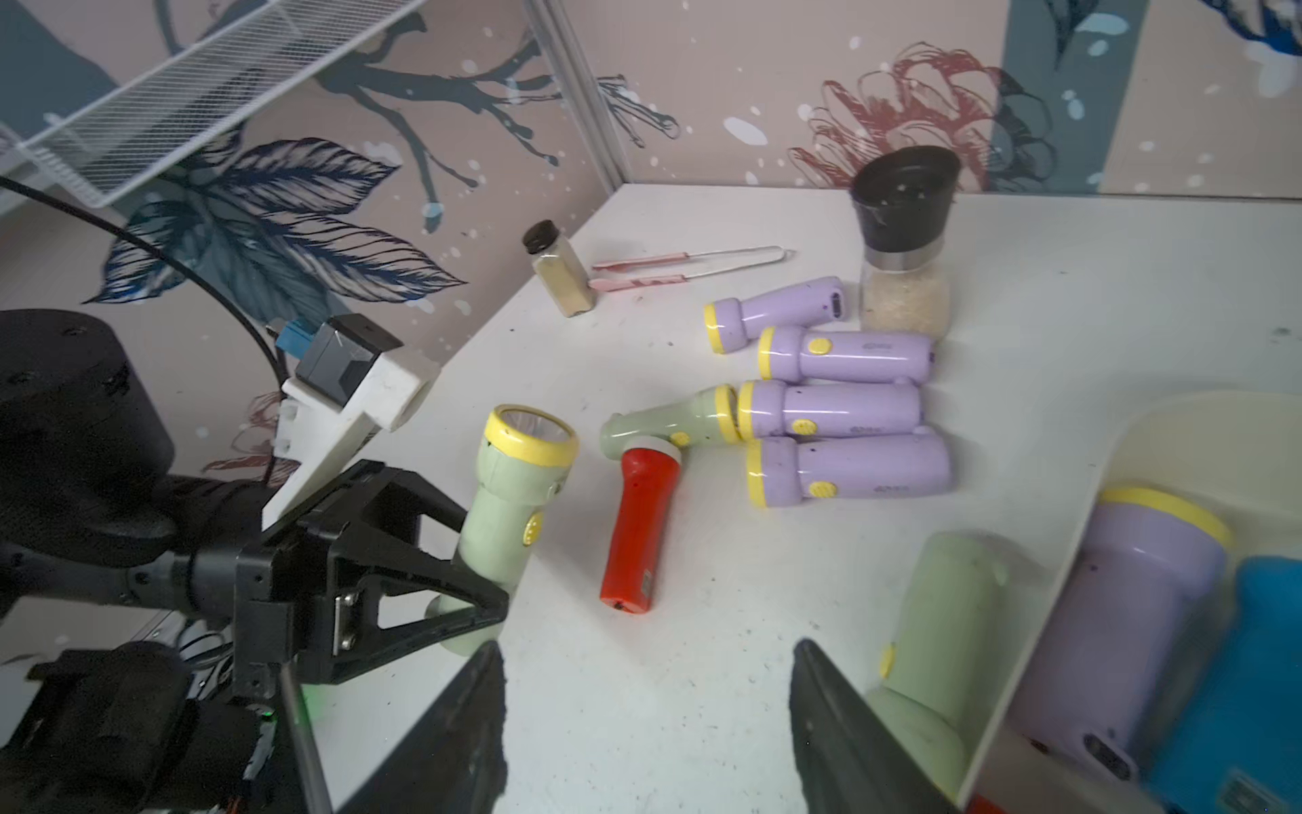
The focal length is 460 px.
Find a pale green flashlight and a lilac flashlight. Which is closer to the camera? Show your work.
Pale green flashlight: at (531, 442), depth ~ 20.8 cm
Lilac flashlight: at (807, 303), depth ~ 39.5 cm
Compare the depths: 20.8 < 39.5
Closer to the camera: pale green flashlight
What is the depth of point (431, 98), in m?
0.60
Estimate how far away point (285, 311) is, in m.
0.56
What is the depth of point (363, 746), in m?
0.35
